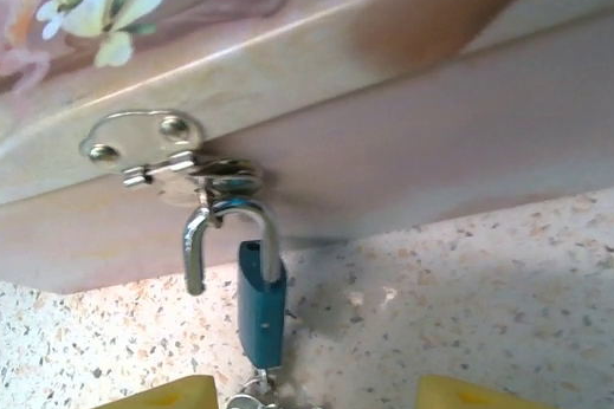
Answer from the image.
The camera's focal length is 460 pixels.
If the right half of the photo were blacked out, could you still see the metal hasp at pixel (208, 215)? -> Yes.
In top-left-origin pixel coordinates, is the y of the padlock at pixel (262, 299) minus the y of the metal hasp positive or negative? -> Positive.
